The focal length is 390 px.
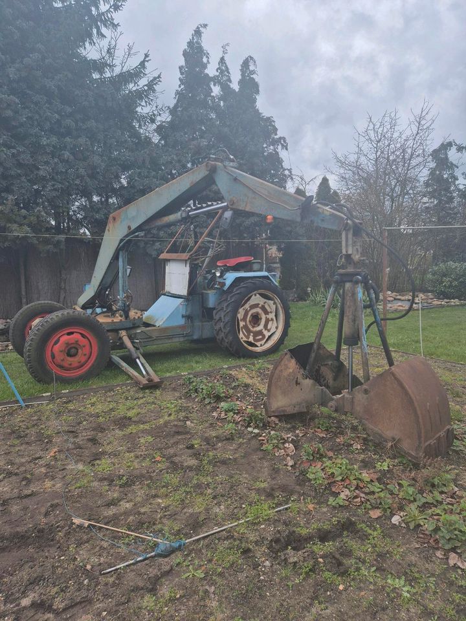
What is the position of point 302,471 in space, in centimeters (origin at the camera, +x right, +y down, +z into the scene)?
(50, 115, 281)

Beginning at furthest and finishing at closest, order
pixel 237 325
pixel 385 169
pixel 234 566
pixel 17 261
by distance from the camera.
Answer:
pixel 385 169, pixel 17 261, pixel 237 325, pixel 234 566

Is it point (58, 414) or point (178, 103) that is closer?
point (58, 414)

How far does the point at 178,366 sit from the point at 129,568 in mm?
4129

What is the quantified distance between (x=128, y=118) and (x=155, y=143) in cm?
108

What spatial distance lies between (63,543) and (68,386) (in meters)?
3.12

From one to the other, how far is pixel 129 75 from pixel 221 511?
507 inches

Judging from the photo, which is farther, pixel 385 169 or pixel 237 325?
pixel 385 169

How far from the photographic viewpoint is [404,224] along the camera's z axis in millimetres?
14430

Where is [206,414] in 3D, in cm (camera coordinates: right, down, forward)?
(-27, 107, 400)

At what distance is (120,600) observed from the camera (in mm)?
1710

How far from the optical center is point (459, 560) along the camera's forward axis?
191 centimetres

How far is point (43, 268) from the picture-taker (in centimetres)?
1052

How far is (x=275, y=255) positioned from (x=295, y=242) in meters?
0.91

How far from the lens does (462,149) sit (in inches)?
996

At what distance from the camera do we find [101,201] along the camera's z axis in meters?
11.2

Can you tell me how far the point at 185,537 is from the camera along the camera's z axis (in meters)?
2.12

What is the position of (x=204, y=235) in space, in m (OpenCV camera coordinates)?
(-0.44, -1.16, 6.05)

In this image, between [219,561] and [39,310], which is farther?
[39,310]

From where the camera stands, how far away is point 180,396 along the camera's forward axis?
458 centimetres

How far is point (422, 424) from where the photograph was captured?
2.66 m

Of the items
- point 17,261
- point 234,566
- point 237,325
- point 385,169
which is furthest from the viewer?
point 385,169

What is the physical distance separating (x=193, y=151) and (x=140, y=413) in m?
10.9
